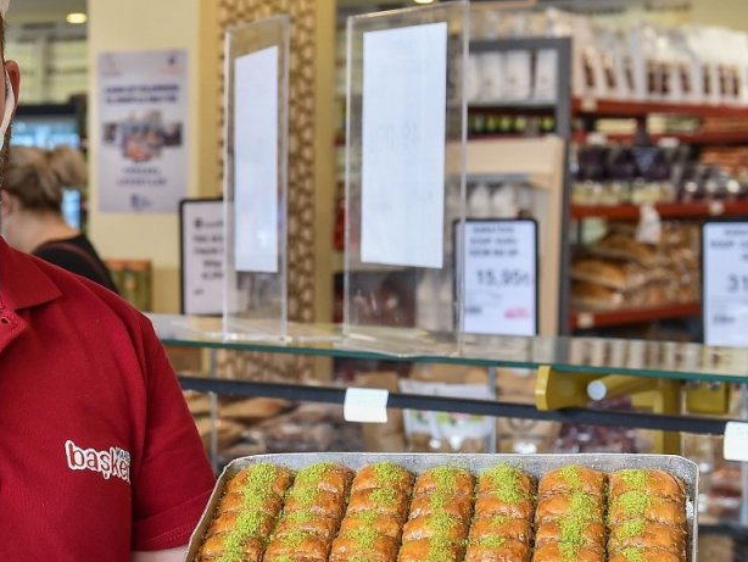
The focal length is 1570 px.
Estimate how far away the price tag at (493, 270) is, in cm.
534.8
